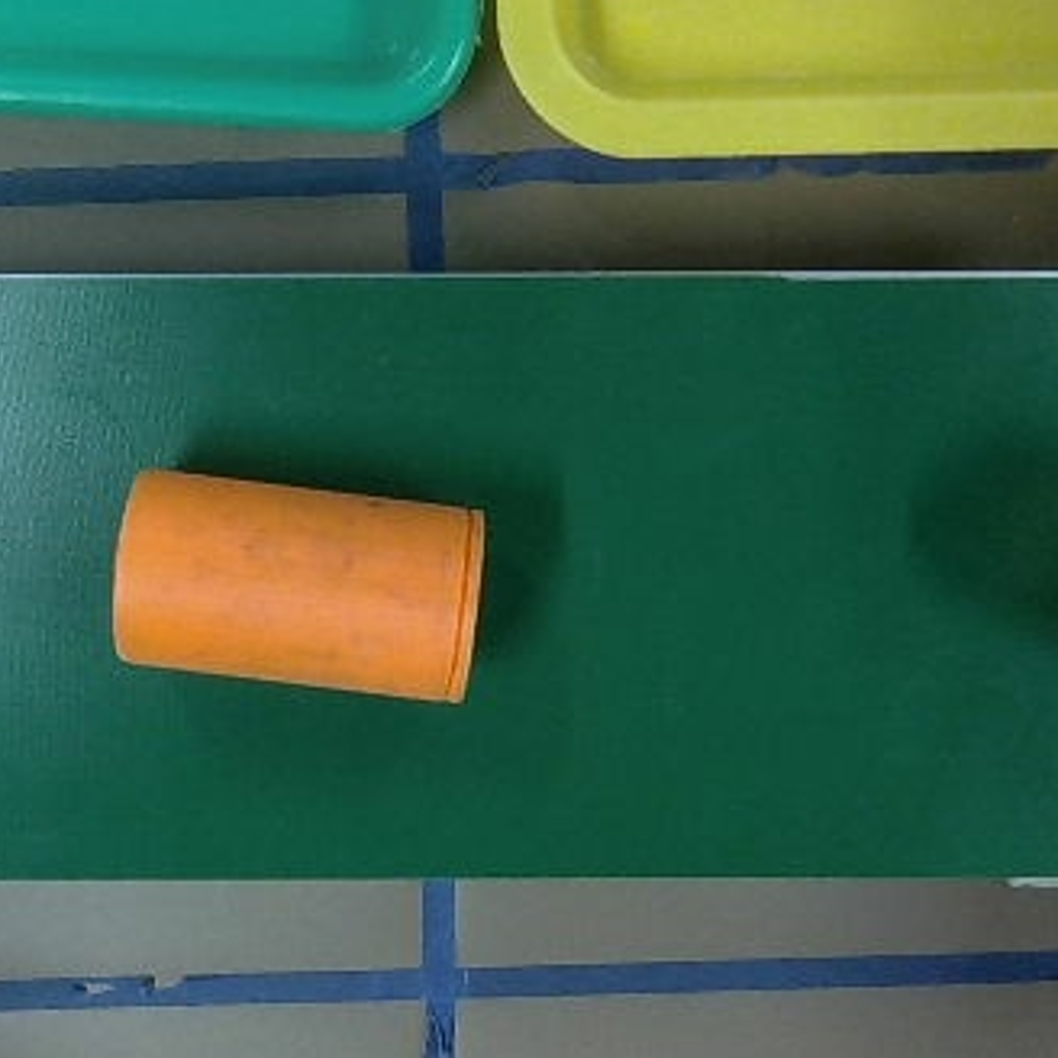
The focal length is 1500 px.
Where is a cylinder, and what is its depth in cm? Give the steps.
Pixel: (259, 582)
Opposite edges: (119, 563), (474, 608)
Size in pixels = sqrt((474 - 119)^2 + (608 - 563)^2) = 358 px
Actual size: about 8.0 cm
Depth = focal length * actual size / size in pixels = 1500 * 8.0 / 358 = 33.5 cm
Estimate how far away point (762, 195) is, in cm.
41.5
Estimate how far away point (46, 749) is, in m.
0.374
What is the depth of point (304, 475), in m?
0.363
